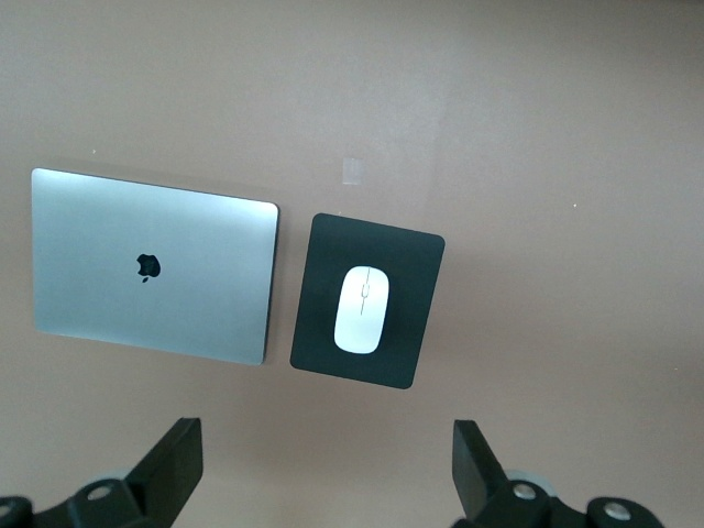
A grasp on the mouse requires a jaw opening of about 5.9 cm.
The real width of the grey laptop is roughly 20.9 cm.
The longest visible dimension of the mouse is 11.0 cm.
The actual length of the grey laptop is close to 30.6 cm.
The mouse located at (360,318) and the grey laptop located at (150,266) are 27.0 cm apart.
